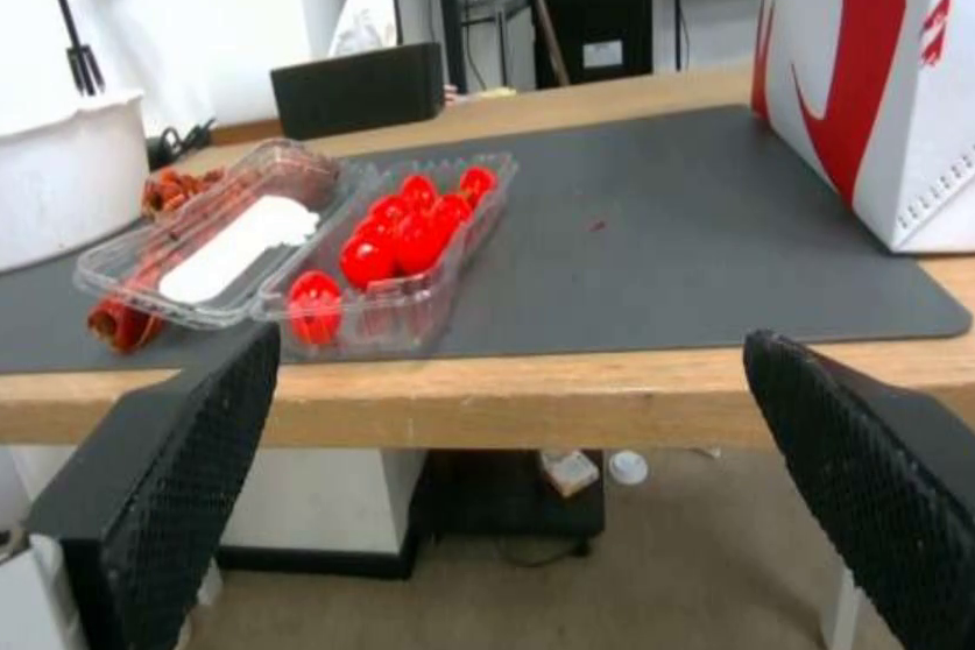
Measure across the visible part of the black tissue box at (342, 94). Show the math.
Actual size ≈ 23.6 cm
Opposite edges: (279, 106), (442, 77)
Size in the image = √((442 − 279)² + (106 − 77)²) = 166 px
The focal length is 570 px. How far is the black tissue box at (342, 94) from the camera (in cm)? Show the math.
Depth = focal length × actual size / size in the image = 570 × 23.6 / 166 = 81.0 cm
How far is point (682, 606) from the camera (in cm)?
108.2
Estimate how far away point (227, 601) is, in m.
1.253
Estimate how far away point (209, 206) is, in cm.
40.4
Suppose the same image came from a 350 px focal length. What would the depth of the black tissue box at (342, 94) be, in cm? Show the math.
Depth = focal length × actual size / size in the image = 350 × 23.6 / 166 = 49.8 cm
